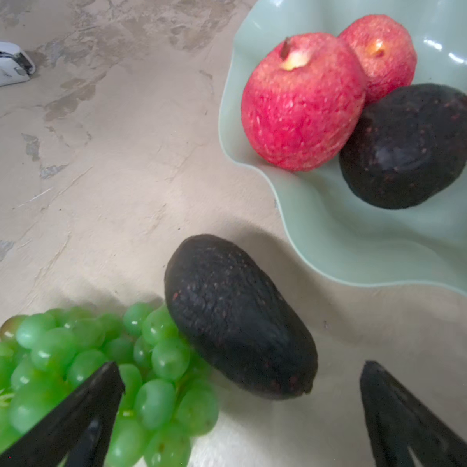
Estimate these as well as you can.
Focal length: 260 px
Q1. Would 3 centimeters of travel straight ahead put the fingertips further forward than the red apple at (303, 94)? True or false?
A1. false

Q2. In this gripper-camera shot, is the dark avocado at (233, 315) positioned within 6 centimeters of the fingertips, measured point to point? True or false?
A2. true

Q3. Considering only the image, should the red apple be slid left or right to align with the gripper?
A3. left

